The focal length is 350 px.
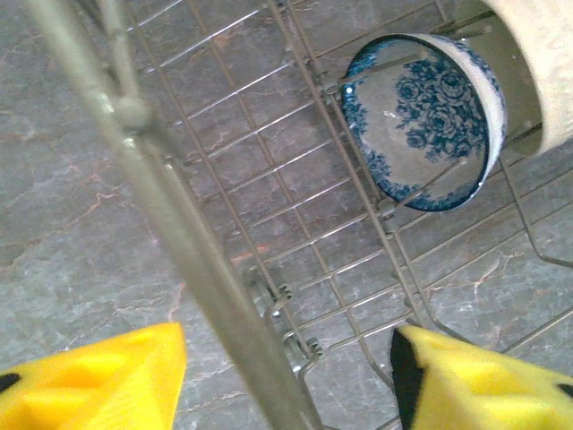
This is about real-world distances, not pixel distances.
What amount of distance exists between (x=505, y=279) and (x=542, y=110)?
0.194 meters

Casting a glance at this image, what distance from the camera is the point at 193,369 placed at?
29.1cm

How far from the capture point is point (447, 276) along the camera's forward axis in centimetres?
31.9

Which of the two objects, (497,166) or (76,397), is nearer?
(76,397)

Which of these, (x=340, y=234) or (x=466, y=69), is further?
(x=340, y=234)

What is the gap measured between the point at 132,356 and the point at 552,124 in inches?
9.13

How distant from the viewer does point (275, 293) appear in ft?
0.975

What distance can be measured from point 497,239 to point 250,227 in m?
0.230

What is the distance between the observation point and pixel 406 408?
0.082 m

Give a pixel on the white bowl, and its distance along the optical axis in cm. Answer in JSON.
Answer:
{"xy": [551, 63], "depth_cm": 18.0}

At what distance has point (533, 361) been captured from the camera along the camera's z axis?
0.340 m

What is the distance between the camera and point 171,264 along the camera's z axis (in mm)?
282

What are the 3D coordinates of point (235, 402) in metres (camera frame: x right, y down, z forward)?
(-0.039, 0.159, 0.298)

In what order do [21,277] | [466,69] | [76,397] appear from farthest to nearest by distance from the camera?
[21,277], [466,69], [76,397]

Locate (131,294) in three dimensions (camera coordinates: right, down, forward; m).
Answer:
(-0.120, 0.062, 0.279)

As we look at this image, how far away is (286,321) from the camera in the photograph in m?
0.300

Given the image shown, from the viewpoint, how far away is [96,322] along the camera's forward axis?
27.6cm

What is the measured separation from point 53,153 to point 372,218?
258 mm
